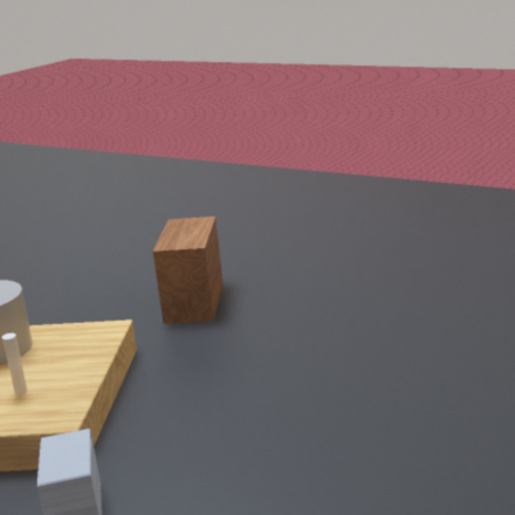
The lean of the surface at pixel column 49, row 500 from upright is 0°.
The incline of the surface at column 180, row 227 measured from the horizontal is 0°.
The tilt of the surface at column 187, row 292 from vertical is 0°.
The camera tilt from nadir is 68°.
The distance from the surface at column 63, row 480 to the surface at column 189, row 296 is 189 mm.
